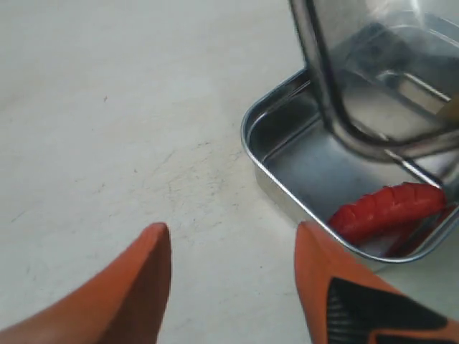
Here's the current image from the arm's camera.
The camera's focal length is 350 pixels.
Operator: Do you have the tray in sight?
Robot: yes
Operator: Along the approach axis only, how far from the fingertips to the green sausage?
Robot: I'd need a view that shows the green sausage, and this one doesn't.
